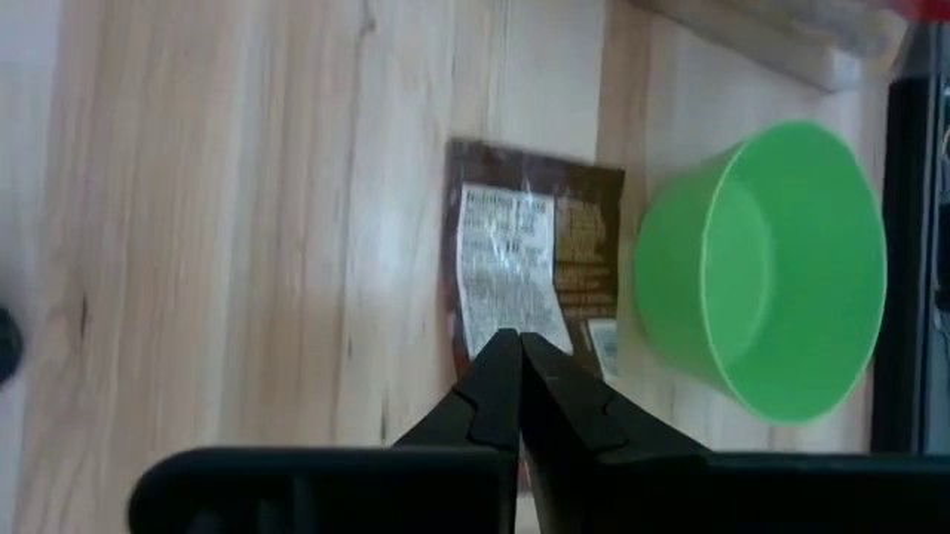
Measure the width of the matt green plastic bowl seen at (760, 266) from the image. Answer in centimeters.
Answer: 11.6 cm
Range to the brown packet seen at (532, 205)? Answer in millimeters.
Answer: 185 mm
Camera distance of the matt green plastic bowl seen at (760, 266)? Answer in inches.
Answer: 9.5 in
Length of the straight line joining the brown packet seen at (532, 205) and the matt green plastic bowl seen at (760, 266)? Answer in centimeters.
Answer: 13.6 cm
